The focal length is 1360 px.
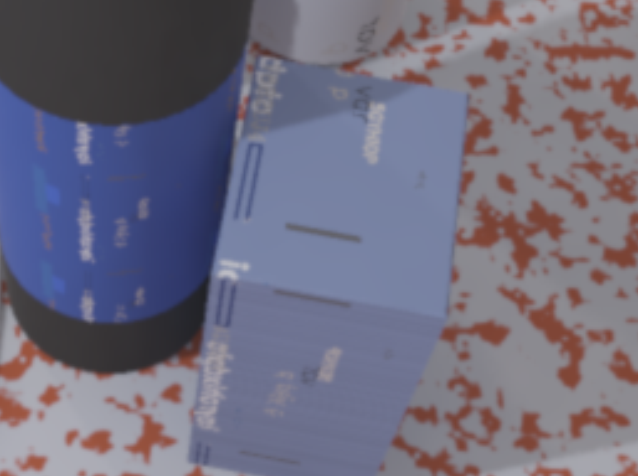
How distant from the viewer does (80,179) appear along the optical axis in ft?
1.219

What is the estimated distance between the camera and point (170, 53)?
331 mm

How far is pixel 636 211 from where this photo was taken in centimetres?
54.3

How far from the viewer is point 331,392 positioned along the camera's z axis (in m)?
0.402

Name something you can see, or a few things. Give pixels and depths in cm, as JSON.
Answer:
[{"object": "box", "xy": [328, 273], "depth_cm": 35.7}]

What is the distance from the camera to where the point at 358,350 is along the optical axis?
0.377 metres
